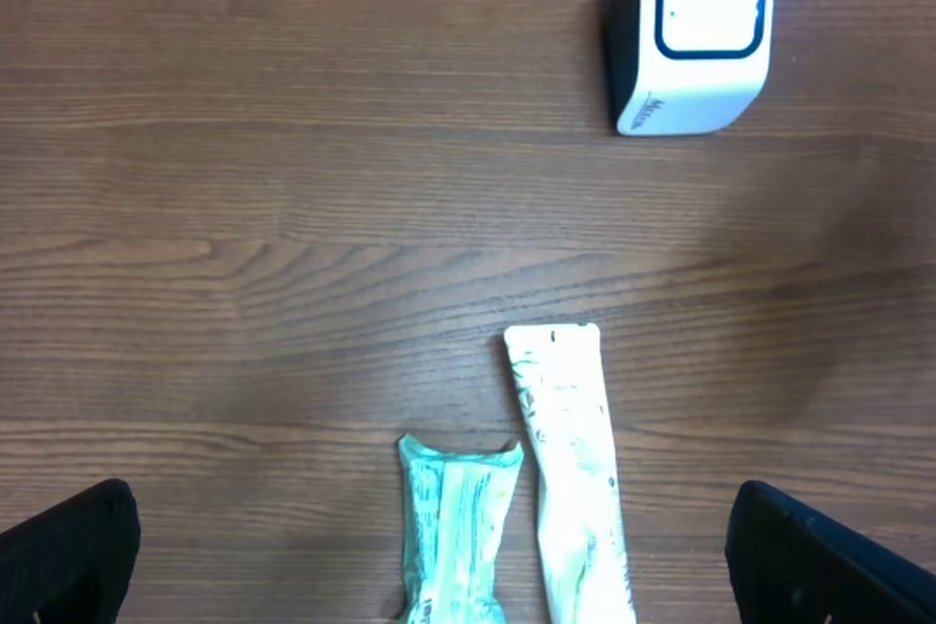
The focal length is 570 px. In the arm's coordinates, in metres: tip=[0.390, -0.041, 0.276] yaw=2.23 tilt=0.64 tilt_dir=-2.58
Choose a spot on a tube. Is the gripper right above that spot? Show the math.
Tube: pixel (553, 349)
Going straight down, the gripper lands at: (390, 440)
Gap right in the picture ≈ 0.102 m
Gap up in the picture ≈ 0.059 m
Picture right, in the arm's axes = (cos(yaw), sin(yaw)) = (cos(2.23), sin(2.23)) = (-0.612, 0.790)
Picture up, in the arm's axes = (-sin(yaw), cos(yaw)) = (-0.790, -0.612)
Move = gap right × picture right + gap up × picture up = 0.102 × (-0.612, 0.790) + 0.059 × (-0.790, -0.612) = (-0.109, 0.044) m
Target = tip + move = (0.390, -0.041) + (-0.109, 0.044) = (0.281, 0.003) m
Length of the move = √((-0.109)² + 0.044²) = 0.118 m
Lined up (within 0.02 m)? 0.118 ≥ 0.02, so no
